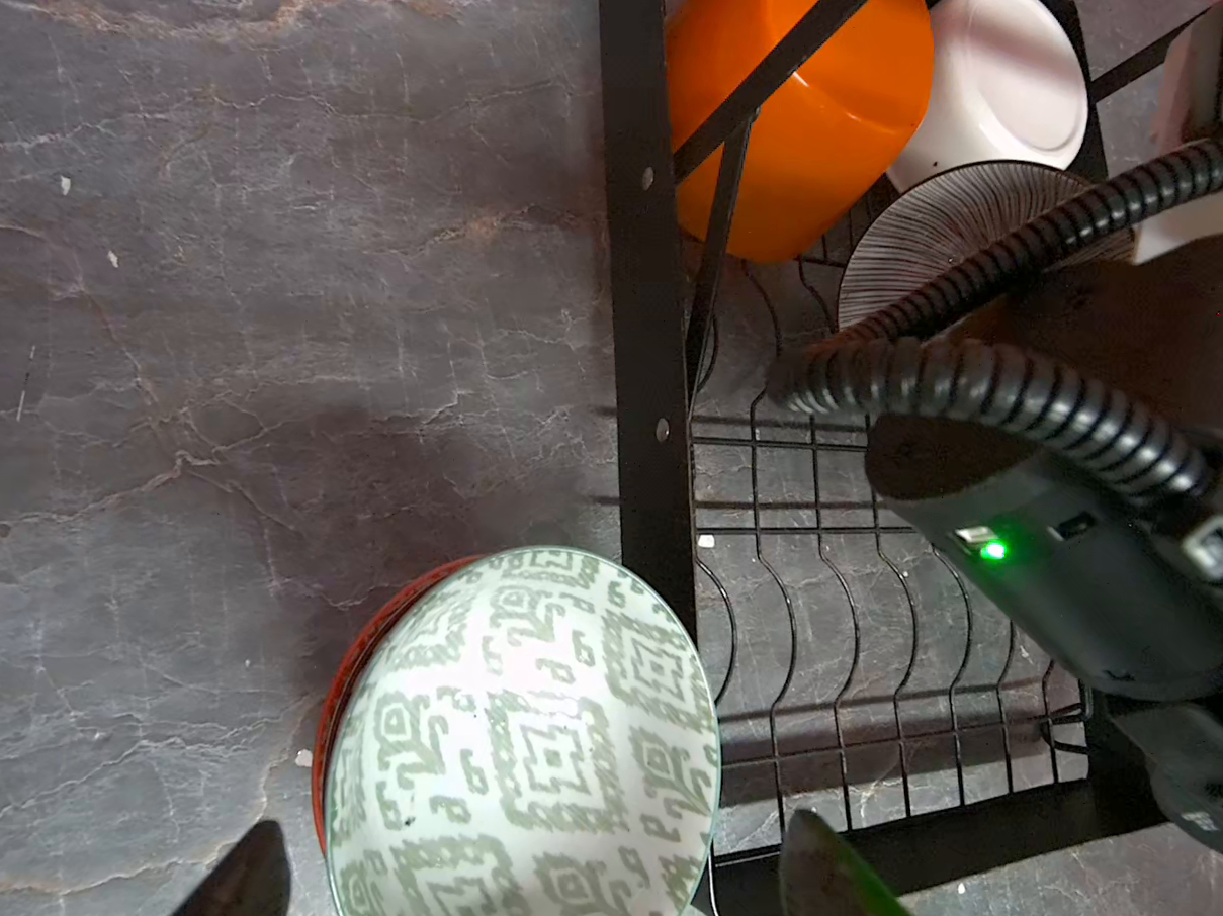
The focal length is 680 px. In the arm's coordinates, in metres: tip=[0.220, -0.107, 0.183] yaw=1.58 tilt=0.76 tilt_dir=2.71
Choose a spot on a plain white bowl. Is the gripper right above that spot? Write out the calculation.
Plain white bowl: pixel (1001, 82)
Where the gripper would land: (400, 733)
Error right in the image: about 0.280 m
Error up in the image: about 0.264 m
Image right, in the arm's axes = (cos(yaw), sin(yaw)) = (cos(1.58), sin(1.58)) = (-0.009, 1.000)
Image up, in the arm's axes = (-sin(yaw), cos(yaw)) = (-1.000, -0.009)
Move = error right * image right + error up * image up = 0.280 * (-0.009, 1.000) + 0.264 * (-1.000, -0.009) = (-0.267, 0.278) m
Target = tip + move = (0.220, -0.107) + (-0.267, 0.278) = (-0.047, 0.171) m
Distance to move = sqrt((-0.267)^2 + 0.278^2) = 0.385 m
Lined up (within 0.02 m)? 0.385 >= 0.02, so no
